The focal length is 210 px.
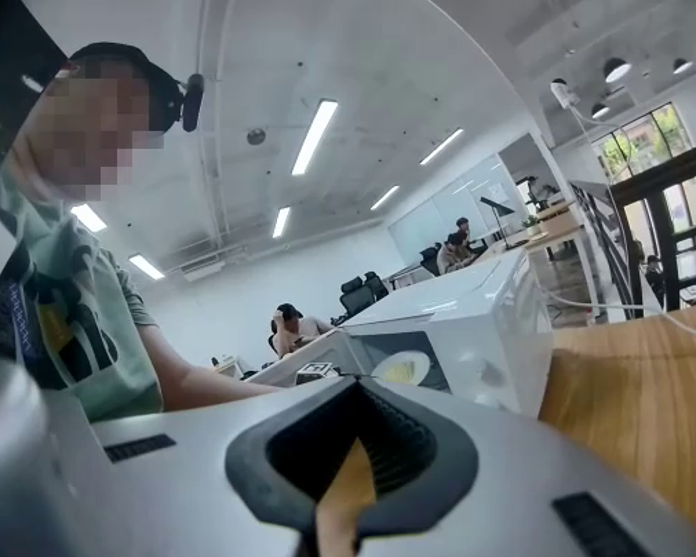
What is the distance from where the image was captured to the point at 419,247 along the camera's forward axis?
588.7 cm

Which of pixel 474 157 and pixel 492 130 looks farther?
pixel 474 157

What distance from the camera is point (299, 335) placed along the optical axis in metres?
1.832

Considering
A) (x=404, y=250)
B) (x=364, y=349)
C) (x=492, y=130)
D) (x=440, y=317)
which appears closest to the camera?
(x=440, y=317)

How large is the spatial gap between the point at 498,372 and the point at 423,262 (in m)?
2.901

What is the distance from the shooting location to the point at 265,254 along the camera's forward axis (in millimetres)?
5028

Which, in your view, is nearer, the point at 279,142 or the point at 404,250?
the point at 279,142

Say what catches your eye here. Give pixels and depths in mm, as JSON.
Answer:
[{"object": "microwave", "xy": [472, 328], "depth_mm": 227}]

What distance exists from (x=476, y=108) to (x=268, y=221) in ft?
18.572

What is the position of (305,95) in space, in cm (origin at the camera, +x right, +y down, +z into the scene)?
(-61.0, -245.7, 226.1)

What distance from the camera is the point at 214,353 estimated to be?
4.236 m

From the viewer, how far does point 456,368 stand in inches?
10.69

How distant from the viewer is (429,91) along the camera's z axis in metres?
2.896

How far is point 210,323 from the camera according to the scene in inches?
171.31

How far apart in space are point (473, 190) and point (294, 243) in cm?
468.2

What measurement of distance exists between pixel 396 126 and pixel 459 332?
4.817 meters

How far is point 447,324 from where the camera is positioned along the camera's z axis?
25.7 cm

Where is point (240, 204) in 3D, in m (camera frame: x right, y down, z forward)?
(-2.266, -1.539, 4.011)
